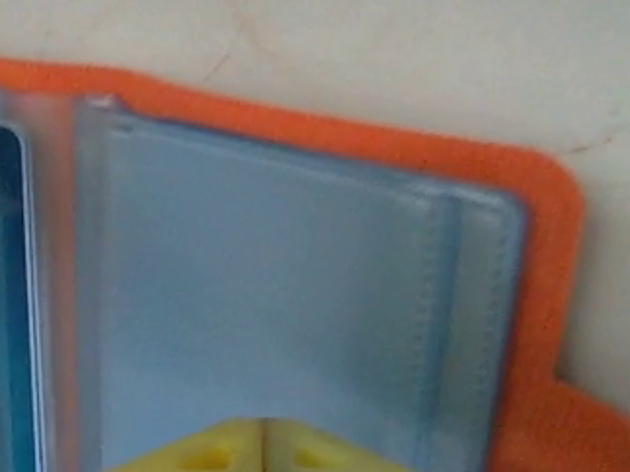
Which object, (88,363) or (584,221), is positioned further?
(88,363)

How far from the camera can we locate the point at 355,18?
0.103 metres

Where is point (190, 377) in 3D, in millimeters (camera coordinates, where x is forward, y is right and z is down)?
(127, -21, 23)

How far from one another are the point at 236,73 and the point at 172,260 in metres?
0.031

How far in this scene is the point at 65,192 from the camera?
12.5 cm

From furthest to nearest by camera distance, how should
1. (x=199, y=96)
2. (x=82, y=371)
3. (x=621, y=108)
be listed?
1. (x=82, y=371)
2. (x=199, y=96)
3. (x=621, y=108)

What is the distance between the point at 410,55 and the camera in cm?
10.2

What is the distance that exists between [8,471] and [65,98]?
7.5cm

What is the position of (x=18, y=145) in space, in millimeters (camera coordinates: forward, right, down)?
(120, -48, -15)

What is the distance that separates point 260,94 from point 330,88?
0.011 metres

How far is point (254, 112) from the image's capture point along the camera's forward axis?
11.3 centimetres

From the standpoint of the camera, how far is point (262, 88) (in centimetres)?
11.2

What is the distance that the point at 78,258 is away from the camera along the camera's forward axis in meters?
0.128

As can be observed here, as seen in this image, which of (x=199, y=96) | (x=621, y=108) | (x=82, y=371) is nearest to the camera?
(x=621, y=108)

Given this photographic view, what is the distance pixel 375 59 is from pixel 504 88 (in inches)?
0.69

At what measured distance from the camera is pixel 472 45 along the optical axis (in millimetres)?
98

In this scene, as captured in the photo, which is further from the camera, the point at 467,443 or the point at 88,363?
the point at 88,363

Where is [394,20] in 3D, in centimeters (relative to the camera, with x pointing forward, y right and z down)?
(10.1, 1.1, -2.9)

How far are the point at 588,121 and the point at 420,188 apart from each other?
0.072 feet

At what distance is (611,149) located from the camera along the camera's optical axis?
0.096m

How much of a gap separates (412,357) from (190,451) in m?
0.039

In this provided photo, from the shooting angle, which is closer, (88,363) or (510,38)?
(510,38)

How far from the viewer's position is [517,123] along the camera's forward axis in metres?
0.099
